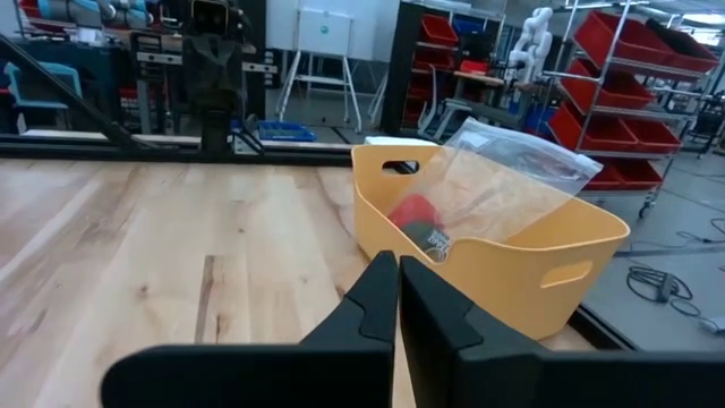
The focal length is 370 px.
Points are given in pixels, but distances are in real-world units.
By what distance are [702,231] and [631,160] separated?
87.4 centimetres

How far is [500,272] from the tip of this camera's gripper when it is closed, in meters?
0.183

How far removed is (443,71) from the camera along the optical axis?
4055 mm

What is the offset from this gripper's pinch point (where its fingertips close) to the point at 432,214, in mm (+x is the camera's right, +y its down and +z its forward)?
(68, -9, 315)

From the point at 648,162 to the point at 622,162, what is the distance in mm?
296

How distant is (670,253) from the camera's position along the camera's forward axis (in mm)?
2650

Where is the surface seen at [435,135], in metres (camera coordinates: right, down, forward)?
(0.687, -0.688, 3.536)

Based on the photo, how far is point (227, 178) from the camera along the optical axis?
24.38 inches

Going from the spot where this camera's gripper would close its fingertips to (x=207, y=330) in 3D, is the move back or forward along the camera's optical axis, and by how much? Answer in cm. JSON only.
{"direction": "forward", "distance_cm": 19.8}

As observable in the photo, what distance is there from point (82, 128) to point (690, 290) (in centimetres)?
381.6

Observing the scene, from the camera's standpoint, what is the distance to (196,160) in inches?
26.39

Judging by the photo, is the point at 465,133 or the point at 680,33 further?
the point at 680,33

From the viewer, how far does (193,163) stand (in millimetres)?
665

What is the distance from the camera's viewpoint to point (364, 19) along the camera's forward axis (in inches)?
182.04

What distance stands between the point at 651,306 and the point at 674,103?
1.886 m

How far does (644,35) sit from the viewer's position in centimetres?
256.4

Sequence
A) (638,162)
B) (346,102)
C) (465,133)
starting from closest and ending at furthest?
(465,133), (638,162), (346,102)

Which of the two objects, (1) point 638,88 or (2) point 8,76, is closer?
(2) point 8,76

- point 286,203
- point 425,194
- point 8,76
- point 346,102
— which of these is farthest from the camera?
point 346,102

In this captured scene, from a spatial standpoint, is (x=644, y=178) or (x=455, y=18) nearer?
(x=644, y=178)

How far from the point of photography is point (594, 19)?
2572 millimetres

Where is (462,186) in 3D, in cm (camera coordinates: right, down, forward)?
(11.5, -2.4, 42.7)

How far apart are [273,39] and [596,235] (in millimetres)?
4754

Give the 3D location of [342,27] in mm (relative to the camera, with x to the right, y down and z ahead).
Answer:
(-275, -2258, 4600)

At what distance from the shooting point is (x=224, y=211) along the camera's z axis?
1.675ft

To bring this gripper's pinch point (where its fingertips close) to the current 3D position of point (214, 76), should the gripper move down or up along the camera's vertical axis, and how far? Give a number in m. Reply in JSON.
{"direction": "up", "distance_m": 0.180}

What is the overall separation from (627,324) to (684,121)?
2.164 metres
